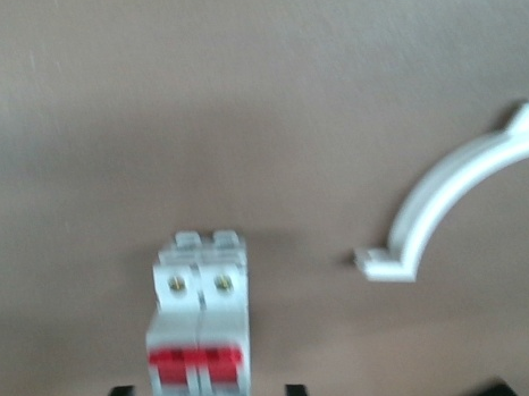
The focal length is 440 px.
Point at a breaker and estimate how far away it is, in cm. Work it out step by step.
Position in the image: (198, 335)
Endpoints: (146, 339), (247, 336)
Size in the image = √((247 - 146)² + (339 - 336)²) = 101 px
True size ≈ 3.6 cm
Depth = focal length × true size / size in the image = 440 × 3.6 / 101 = 15.7 cm
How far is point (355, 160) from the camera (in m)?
0.20
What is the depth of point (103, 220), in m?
0.21
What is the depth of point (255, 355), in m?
0.23
